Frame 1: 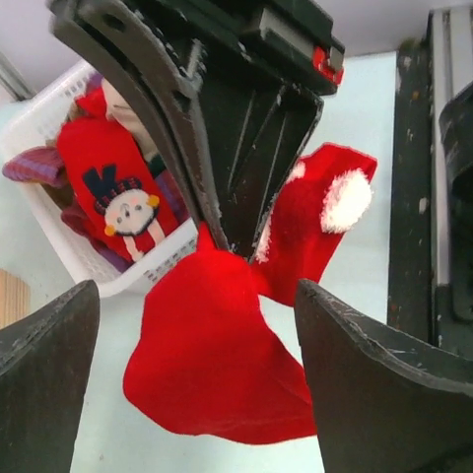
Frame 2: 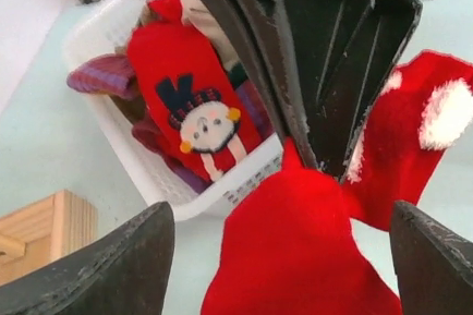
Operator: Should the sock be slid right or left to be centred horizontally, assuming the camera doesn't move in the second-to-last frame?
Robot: left
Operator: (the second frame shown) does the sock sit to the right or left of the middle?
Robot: right
